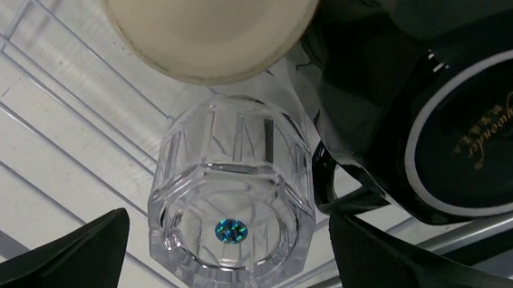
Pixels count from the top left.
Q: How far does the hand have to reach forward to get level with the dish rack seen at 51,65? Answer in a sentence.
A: In the pointing direction, the distance still to close between the jaws and the dish rack seen at 51,65 is 11.6 cm.
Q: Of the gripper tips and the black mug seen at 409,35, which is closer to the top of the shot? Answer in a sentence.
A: The black mug seen at 409,35 is closer to the top edge than the gripper tips.
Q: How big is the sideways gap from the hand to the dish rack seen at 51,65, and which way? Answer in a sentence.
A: Measured sideways from the fingers, the position of the dish rack seen at 51,65 is 11.6 cm left.
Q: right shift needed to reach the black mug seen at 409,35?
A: yes
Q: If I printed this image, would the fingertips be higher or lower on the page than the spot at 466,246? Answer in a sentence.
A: The fingertips are higher in the image.
